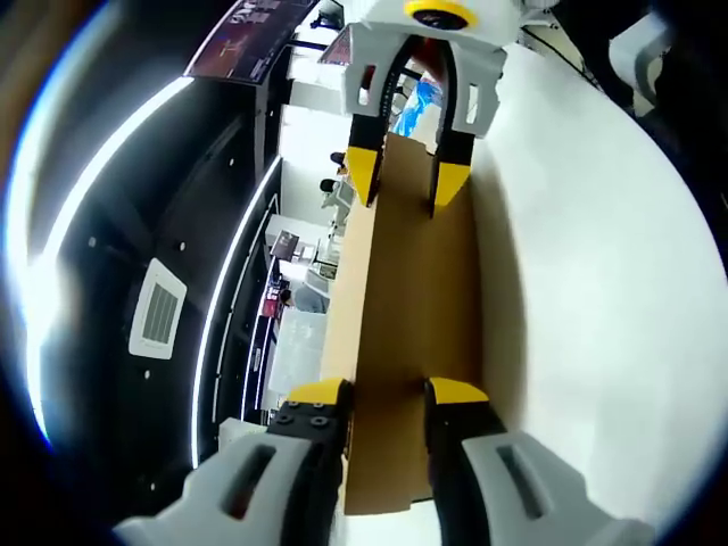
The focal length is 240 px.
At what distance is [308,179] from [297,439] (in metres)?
5.769

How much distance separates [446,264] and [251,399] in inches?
233.87

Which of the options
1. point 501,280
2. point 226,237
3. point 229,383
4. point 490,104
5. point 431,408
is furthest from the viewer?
point 229,383

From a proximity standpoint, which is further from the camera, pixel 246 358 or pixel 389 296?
pixel 246 358

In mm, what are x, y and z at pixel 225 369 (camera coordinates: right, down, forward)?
(-3269, 1972, 4028)

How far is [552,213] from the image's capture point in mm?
120

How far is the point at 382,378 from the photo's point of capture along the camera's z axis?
0.402 ft

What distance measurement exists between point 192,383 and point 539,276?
168.67 inches

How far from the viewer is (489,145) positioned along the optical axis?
0.643ft

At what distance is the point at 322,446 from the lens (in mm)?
62

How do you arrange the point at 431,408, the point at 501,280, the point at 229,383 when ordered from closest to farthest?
the point at 431,408, the point at 501,280, the point at 229,383

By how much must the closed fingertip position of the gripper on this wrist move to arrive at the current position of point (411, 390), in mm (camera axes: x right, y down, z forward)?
(20, 15, 1)

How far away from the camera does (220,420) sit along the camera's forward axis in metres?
3.637

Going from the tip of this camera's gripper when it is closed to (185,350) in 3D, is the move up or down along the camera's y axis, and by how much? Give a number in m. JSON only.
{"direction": "down", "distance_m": 1.034}

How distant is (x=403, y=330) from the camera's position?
135 millimetres

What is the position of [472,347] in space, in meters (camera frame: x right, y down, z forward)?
(0.064, 0.050, 0.153)

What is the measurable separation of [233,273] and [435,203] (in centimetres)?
497.3

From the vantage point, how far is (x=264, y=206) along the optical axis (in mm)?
4784

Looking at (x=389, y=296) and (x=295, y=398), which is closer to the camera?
(x=295, y=398)

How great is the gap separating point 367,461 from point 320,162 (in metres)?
5.644

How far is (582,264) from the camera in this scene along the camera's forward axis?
0.095m

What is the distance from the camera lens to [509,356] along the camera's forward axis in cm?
13.3

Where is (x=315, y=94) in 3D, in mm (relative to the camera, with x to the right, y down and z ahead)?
(-1239, -3449, 3509)

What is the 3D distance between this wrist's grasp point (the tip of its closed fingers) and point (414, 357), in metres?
0.024

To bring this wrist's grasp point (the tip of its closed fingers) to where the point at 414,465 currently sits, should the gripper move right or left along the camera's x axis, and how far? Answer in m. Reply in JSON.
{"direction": "right", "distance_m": 0.022}

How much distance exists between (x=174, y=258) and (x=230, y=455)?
10.472 feet

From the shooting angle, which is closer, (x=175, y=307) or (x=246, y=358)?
(x=175, y=307)
